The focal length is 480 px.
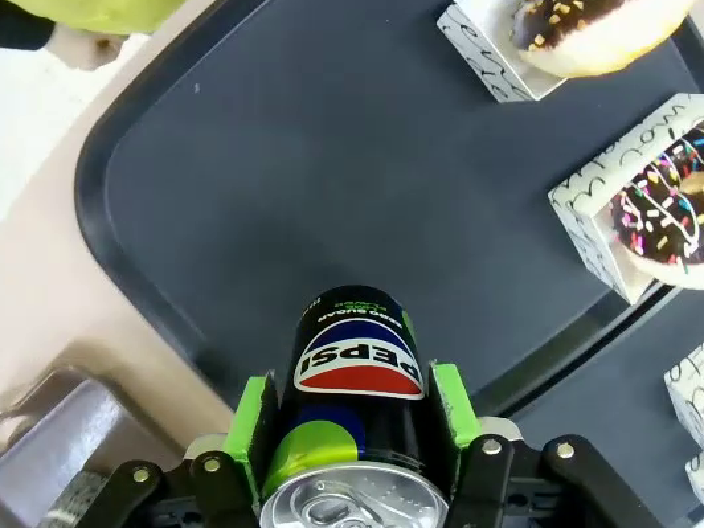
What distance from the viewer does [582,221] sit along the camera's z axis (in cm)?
20.1

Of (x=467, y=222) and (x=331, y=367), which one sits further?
(x=467, y=222)

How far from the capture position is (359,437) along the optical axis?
0.11 meters

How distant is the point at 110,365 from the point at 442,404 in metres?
0.23

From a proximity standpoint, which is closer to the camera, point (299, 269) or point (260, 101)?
point (260, 101)

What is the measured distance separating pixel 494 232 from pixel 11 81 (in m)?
1.20

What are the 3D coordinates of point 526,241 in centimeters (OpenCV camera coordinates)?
(9.2, -1.1, 24.1)

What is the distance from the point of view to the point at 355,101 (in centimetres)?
22.2

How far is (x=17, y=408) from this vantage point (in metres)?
0.26

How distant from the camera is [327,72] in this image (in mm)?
218

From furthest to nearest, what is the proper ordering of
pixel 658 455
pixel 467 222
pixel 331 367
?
pixel 658 455
pixel 467 222
pixel 331 367

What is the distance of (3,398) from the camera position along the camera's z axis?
290mm

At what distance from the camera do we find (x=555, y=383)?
10.51 inches

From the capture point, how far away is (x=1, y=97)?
912mm

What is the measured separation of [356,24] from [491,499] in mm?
206

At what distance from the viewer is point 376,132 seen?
8.92 inches

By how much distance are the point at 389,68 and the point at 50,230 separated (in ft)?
0.70

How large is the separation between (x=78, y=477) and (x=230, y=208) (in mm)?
234

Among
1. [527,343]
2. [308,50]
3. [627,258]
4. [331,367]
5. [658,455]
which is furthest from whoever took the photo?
[658,455]

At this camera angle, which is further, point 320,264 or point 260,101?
point 320,264

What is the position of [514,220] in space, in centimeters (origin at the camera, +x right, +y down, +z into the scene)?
(8.4, -2.2, 23.8)

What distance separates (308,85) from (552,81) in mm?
113

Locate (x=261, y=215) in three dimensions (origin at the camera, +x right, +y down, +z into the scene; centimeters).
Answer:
(-4.6, -2.5, 24.0)
